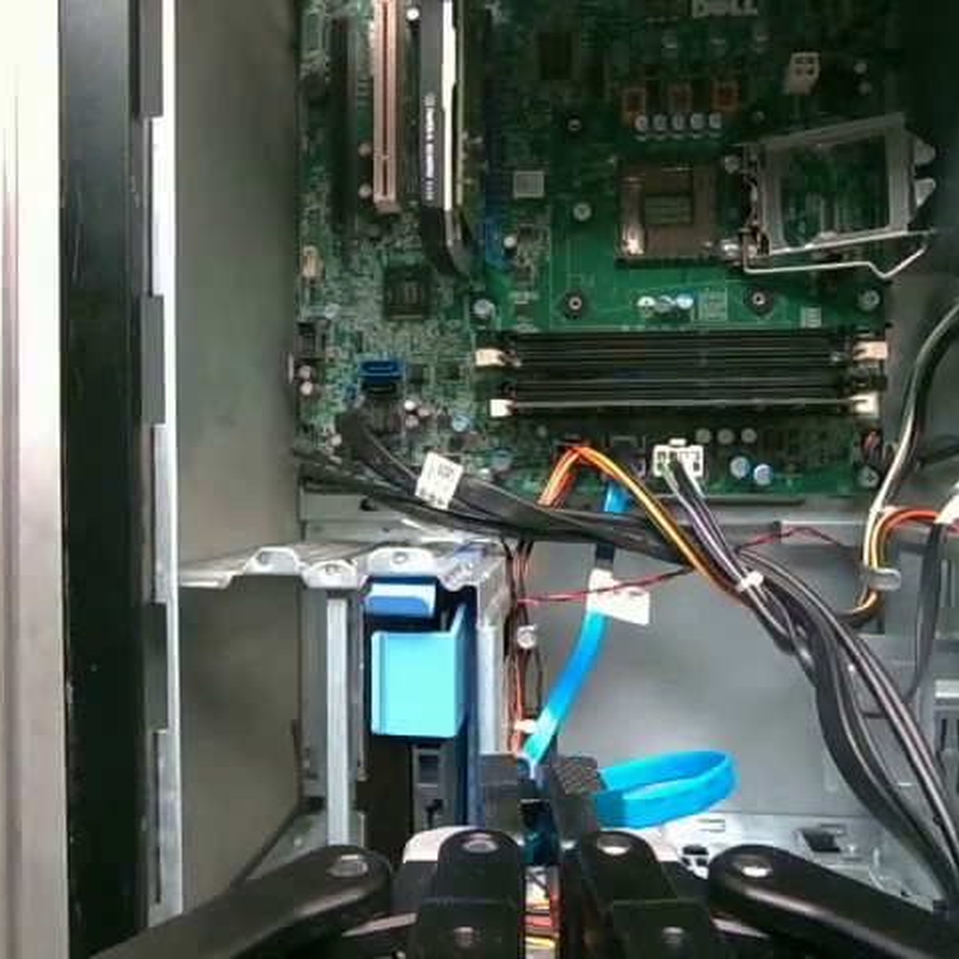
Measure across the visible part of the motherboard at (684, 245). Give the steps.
Physical span ≈ 24.7 cm
Edge pixels: (302, 240), (917, 249)
Span in the image = √((917 − 302)² + (249 − 240)²) = 615 px
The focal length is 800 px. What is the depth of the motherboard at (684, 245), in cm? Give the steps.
Distance = focal length × physical span / span in the image = 800 × 24.7 / 615 = 32.1 cm
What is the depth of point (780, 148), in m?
0.315
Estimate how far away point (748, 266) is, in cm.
32.1
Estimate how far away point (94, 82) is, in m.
0.190
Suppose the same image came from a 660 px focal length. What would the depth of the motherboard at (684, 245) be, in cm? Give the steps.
Distance = focal length × physical span / span in the image = 660 × 24.7 / 615 = 26.5 cm
